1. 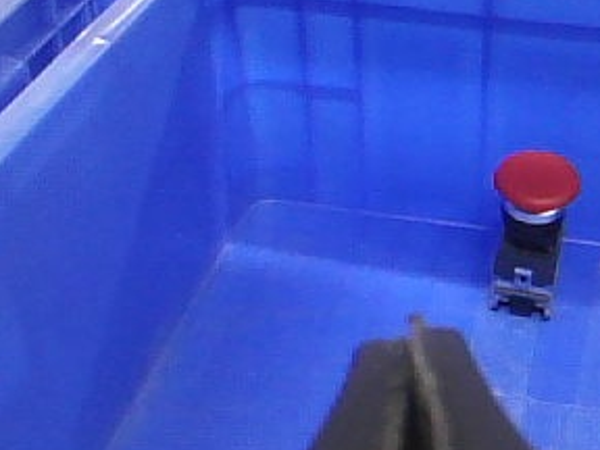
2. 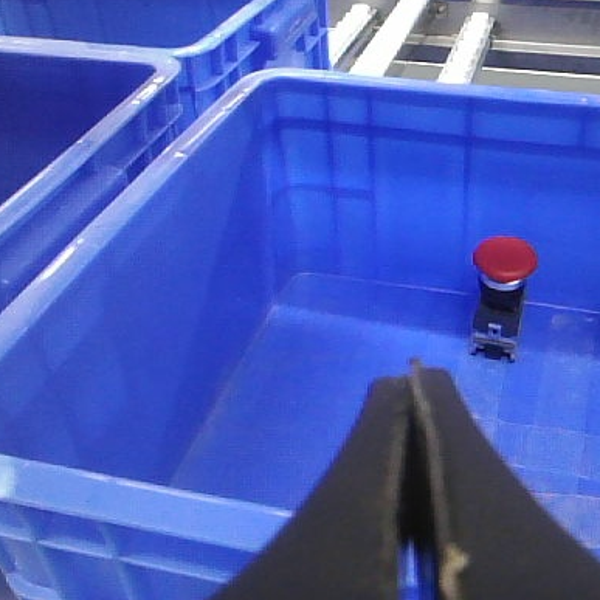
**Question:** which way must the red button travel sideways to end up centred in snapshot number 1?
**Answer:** left

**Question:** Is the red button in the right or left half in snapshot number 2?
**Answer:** right

